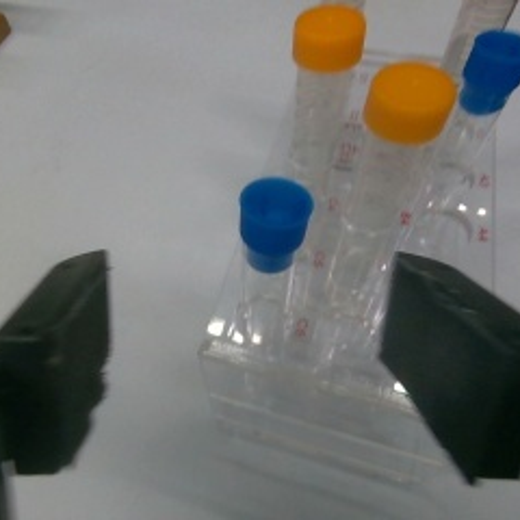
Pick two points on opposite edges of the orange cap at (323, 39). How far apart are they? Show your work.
Actual size ≈ 2.0 cm
Edge pixels: (293, 39), (362, 39)
Apparent size = 362 - 293 = 69 px
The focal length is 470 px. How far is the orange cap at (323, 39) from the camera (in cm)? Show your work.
Depth = focal length × actual size / apparent size = 470 × 2.0 / 69 = 13.6 cm
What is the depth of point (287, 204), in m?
0.106
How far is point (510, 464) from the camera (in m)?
0.072
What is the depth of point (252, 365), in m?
0.145
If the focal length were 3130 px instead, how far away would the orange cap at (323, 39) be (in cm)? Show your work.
Depth = focal length × actual size / apparent size = 3130 × 2.0 / 69 = 90.7 cm
